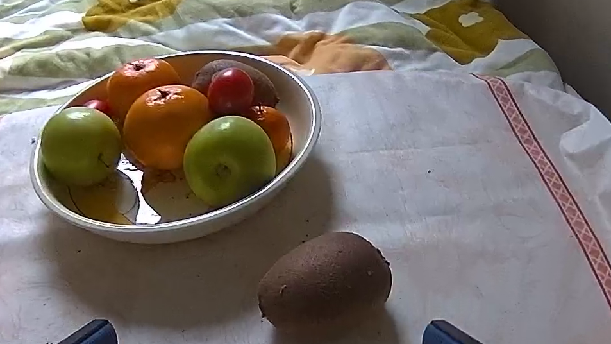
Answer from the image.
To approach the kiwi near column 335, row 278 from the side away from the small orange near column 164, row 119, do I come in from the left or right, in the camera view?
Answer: right
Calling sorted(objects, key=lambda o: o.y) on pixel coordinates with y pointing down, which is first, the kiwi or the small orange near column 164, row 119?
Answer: the small orange
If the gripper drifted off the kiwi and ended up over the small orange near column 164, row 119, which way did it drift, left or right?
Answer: left
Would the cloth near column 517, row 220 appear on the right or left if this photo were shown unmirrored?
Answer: right
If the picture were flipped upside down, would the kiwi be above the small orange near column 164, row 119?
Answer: yes
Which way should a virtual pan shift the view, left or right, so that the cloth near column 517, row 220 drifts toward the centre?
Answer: right
